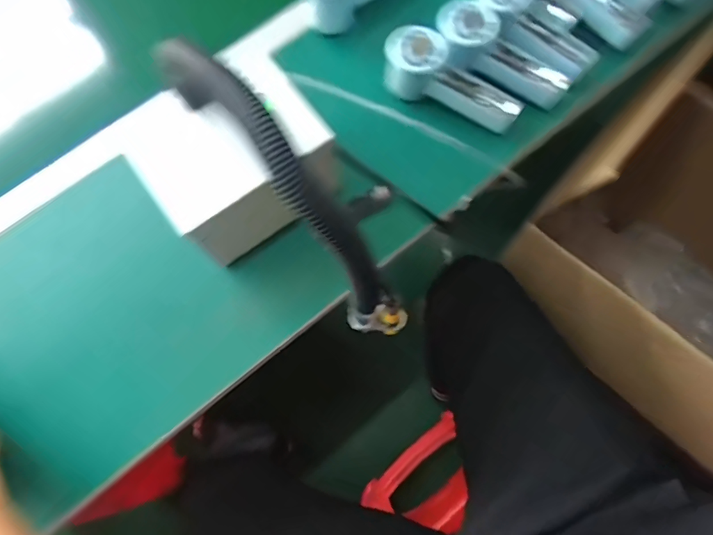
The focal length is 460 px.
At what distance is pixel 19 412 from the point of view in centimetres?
50.3

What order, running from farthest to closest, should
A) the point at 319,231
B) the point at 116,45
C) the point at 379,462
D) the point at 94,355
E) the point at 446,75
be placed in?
the point at 379,462 → the point at 116,45 → the point at 94,355 → the point at 446,75 → the point at 319,231

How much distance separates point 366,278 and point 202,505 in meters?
0.465

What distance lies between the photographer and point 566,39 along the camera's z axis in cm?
50.8

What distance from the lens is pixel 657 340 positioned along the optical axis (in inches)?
24.71

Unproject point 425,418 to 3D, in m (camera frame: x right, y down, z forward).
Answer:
(0.203, 0.447, 1.347)

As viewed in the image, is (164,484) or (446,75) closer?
(446,75)

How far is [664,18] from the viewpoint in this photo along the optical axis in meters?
0.587

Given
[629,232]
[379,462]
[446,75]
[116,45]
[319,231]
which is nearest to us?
[319,231]

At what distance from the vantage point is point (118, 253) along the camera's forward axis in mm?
579

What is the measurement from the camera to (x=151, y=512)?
1.067 metres

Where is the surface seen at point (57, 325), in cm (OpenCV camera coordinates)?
(-35.7, 6.9, 54.5)

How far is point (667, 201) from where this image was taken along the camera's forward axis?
2.929 feet

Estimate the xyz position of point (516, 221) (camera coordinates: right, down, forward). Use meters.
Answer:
(0.352, -0.101, 1.008)

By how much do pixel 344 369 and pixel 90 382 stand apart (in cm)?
86.5

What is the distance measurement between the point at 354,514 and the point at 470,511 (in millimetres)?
173

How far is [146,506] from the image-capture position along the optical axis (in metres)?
1.067

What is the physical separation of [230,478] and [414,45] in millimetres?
622

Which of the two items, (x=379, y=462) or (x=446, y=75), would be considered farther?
(x=379, y=462)

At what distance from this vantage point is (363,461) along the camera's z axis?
1.351 metres

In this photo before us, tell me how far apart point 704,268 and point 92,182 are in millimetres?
1119

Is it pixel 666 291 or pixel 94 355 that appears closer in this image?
pixel 94 355

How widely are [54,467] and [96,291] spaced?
0.660 ft
